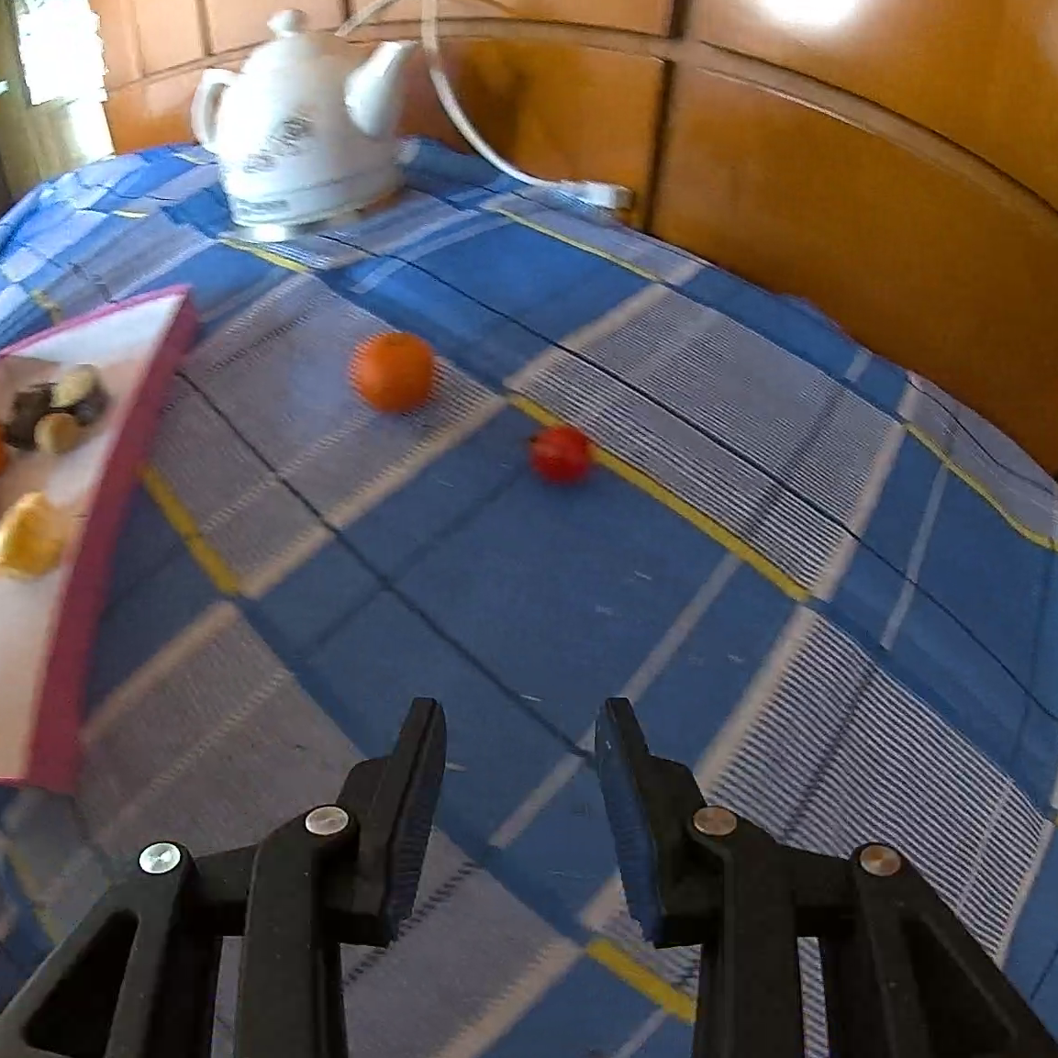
the blue checked cloth depth - 21 cm
the small red tomato observed depth - 23 cm
